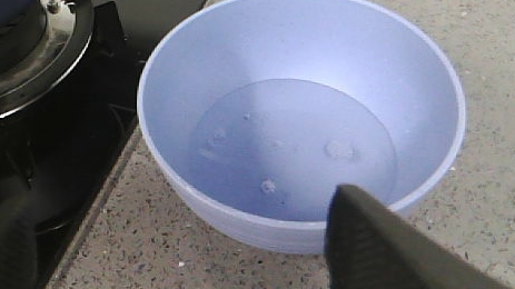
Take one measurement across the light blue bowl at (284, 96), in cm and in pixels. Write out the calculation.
Physical size ~ 14.2 cm
Edges: (166, 175), (440, 49)
Apparent size = sqrt((440 - 166)**2 + (175 - 49)**2) = 302 px
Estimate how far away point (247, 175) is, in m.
0.30
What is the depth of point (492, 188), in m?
0.29
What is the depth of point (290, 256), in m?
0.27
